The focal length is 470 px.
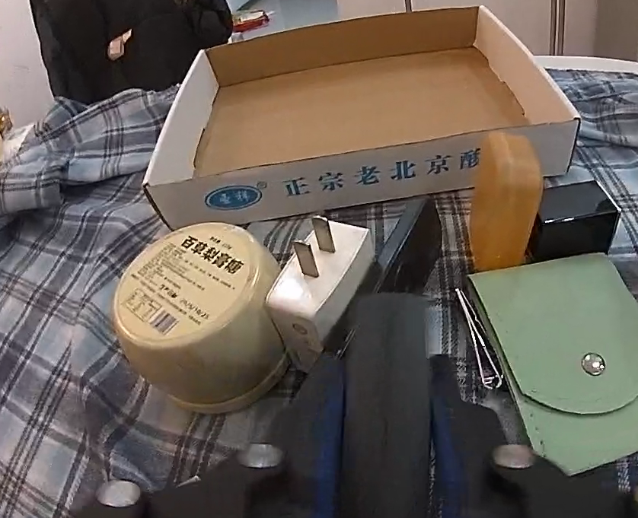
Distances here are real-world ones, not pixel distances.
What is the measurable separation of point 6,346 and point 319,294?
215 mm

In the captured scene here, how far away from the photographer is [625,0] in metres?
0.96

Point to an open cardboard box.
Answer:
(229, 166)

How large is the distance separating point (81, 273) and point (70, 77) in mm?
1354

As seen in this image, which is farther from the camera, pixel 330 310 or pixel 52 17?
pixel 52 17

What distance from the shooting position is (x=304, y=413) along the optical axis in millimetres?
97

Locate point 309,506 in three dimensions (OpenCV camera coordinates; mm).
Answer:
(-3, 42, 73)

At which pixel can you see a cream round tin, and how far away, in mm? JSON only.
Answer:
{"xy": [199, 310], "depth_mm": 163}

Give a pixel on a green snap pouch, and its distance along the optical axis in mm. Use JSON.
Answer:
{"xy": [579, 348], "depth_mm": 159}

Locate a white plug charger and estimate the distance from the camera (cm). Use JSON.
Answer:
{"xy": [317, 287], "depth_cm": 16.0}

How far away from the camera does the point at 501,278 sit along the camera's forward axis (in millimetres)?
188

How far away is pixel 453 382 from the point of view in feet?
0.34

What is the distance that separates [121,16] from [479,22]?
1.28 meters

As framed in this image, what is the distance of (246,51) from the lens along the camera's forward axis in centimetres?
36.3

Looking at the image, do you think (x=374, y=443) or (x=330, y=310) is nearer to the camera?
(x=374, y=443)

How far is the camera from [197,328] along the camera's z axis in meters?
0.16

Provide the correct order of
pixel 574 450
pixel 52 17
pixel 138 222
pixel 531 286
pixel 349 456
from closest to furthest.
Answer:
pixel 349 456 → pixel 574 450 → pixel 531 286 → pixel 138 222 → pixel 52 17

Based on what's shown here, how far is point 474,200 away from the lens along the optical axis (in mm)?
205

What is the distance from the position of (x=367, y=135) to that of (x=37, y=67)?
6.538 ft

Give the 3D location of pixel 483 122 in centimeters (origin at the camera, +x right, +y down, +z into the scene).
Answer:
(10.8, -9.2, 28.9)

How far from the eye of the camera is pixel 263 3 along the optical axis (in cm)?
348.6

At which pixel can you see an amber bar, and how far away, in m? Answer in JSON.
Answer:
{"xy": [507, 204], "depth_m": 0.173}
